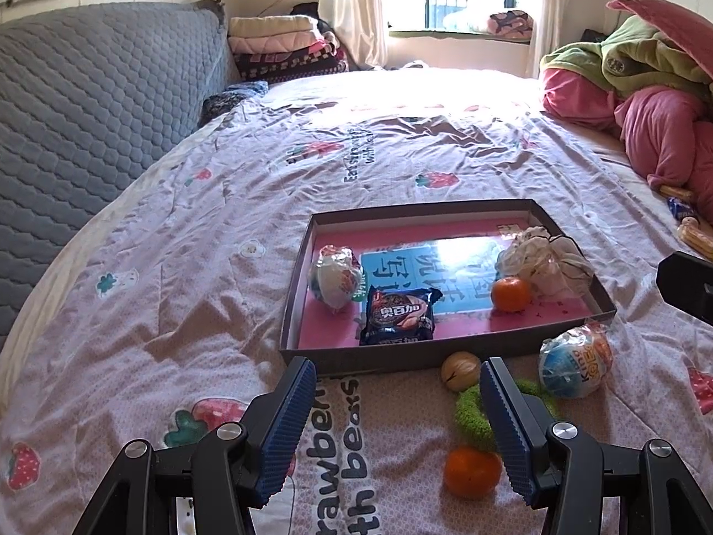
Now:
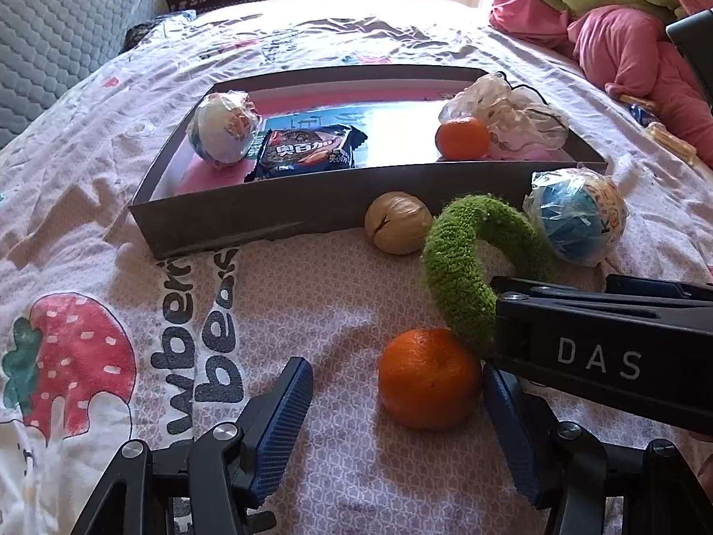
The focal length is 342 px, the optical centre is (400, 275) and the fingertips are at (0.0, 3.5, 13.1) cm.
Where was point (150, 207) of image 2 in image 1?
[296, 353]
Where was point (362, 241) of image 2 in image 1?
[438, 381]
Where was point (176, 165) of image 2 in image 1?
[298, 304]
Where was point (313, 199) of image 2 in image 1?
[407, 354]
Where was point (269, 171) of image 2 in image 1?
[376, 330]
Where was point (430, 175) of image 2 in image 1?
[483, 341]
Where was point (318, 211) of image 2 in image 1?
[411, 361]
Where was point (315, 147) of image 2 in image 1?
[407, 311]
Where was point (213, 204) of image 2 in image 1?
[341, 355]
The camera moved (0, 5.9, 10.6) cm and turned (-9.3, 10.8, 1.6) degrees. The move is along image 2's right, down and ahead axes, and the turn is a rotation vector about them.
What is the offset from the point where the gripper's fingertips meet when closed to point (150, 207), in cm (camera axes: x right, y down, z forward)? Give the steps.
Same point in image 1: (296, 353)
Lens distortion: too large to triangulate
Depth by eye ≈ 14.1 cm
Right of the camera ≈ -13.1 cm
Down from the camera ≈ -3.5 cm
From the fingertips = (right, down, depth) - fingertips = (-13.1, -3.5, 14.1) - (0.0, 3.5, 13.1) = (-13.1, -7.0, 1.0) cm
Between the fingers? no
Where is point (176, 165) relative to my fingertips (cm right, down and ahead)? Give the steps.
Same point in image 1: (298, 304)
Lens distortion: too large to triangulate
Depth by eye ≈ 19.8 cm
Right of the camera ≈ -16.2 cm
Down from the camera ≈ -7.9 cm
From the fingertips = (right, down, depth) - fingertips = (-16.2, -7.9, 19.8) - (0.0, 3.5, 13.1) = (-16.2, -11.4, 6.7) cm
Between the fingers? no
